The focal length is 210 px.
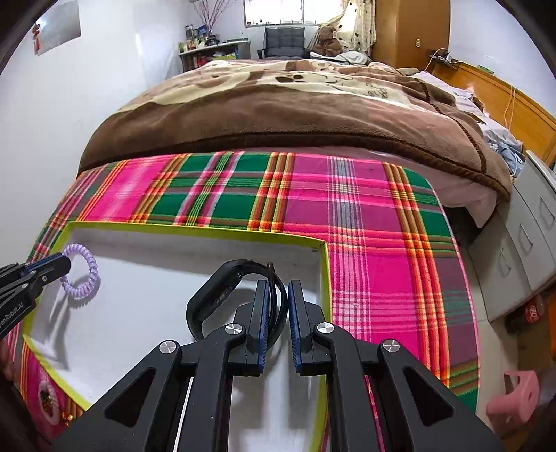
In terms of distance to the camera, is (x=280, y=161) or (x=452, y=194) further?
(x=452, y=194)

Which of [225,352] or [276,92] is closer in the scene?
[225,352]

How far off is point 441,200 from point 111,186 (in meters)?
0.816

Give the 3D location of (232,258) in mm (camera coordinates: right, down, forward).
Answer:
(-31, 18, 152)

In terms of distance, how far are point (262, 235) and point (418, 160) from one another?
1.763 feet

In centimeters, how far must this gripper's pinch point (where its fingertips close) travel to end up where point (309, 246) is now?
3.6

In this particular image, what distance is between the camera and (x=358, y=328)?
0.127 metres

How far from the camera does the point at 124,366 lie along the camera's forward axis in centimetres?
10.6

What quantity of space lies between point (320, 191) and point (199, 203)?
12.2 cm

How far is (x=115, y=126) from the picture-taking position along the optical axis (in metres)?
0.520

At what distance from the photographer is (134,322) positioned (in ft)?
0.424

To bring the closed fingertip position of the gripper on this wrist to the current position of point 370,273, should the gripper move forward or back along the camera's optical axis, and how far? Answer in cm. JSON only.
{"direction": "forward", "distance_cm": 2.3}

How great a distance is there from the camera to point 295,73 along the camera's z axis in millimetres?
747

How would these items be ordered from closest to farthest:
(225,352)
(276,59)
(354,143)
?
(225,352)
(354,143)
(276,59)

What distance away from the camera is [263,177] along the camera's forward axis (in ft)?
0.745

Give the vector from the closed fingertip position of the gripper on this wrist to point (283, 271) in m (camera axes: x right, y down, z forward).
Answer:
(0.004, -0.010, 0.021)

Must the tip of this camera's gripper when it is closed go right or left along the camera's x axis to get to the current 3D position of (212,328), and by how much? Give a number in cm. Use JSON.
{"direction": "left", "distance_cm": 4.4}

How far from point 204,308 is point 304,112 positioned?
538mm

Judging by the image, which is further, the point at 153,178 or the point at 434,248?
the point at 153,178

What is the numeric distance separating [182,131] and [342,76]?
718 millimetres

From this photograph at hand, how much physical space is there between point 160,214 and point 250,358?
0.615ft

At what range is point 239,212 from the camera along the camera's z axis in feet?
0.640

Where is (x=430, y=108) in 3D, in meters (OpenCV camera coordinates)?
(0.679, -0.552, 0.639)

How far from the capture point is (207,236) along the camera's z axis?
0.147 metres

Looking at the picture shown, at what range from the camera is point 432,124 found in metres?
0.473

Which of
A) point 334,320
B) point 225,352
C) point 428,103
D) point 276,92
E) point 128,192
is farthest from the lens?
point 428,103

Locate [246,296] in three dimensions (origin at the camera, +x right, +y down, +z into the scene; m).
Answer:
(-0.020, 0.043, 0.143)
